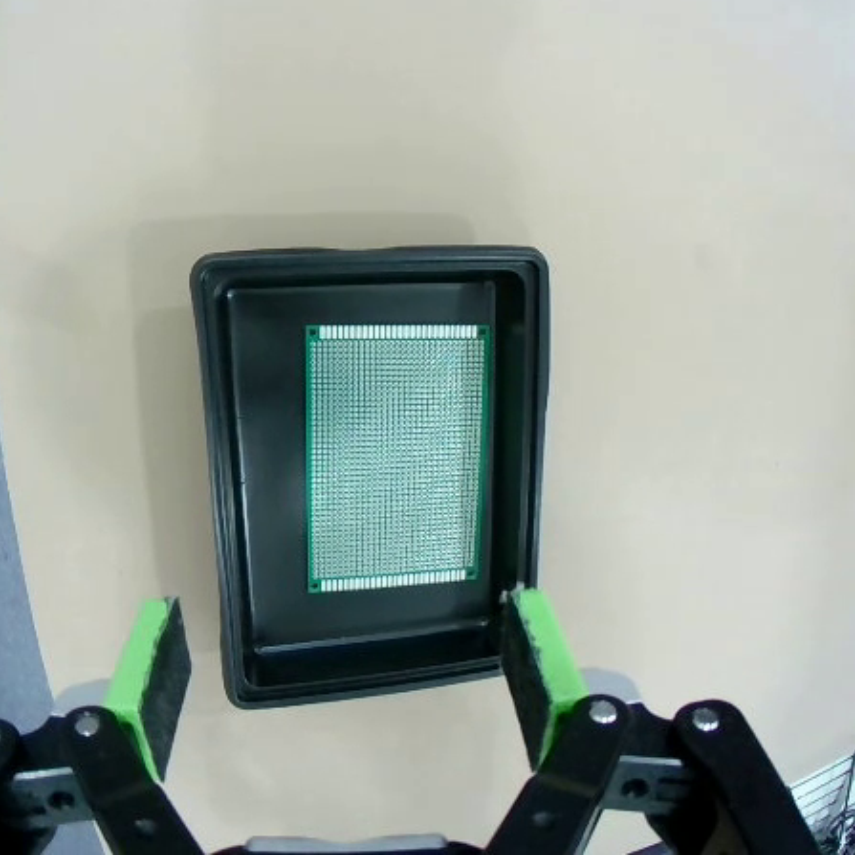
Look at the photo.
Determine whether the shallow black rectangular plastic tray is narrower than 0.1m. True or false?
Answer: False
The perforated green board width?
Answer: ~0.08m
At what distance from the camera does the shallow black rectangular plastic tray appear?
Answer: ~0.31m
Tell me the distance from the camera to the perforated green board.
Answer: ~0.29m
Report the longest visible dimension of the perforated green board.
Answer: ~0.12m
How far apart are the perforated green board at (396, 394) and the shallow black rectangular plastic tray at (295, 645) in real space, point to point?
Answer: ~0.13m
